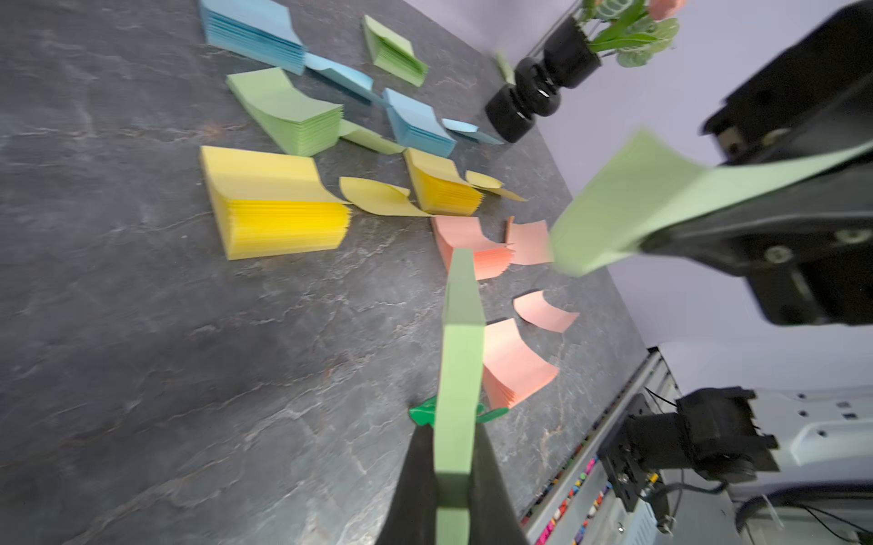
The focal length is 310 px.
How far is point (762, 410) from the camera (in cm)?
31.5
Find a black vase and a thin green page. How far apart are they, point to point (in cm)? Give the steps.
Black vase: pixel (568, 63), depth ≈ 48.5 cm
Thin green page: pixel (683, 191), depth ≈ 8.6 cm
Difference in the image plane ≈ 31.5 cm
Depth difference = 48.5 - 8.6 = 39.9 cm
Total distance = √(difference in the image plane² + depth difference²) = √(31.5² + 39.9²) = 50.8 cm
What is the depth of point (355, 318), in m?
0.238
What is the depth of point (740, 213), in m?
0.097
